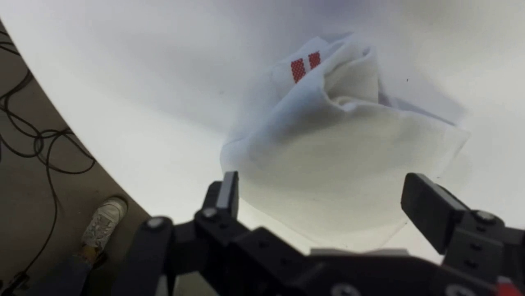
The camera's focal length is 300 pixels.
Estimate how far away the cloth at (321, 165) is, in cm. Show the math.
Actual size: about 13.7 cm
Opposite edges: (280, 220), (380, 87)
Size in the image = sqrt((380 - 280)^2 + (220 - 87)^2) = 166 px
Depth = focal length * actual size / size in the image = 300 * 13.7 / 166 = 24.8 cm
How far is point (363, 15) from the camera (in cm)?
20.9
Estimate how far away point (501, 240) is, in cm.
10.5
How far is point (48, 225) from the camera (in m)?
1.250
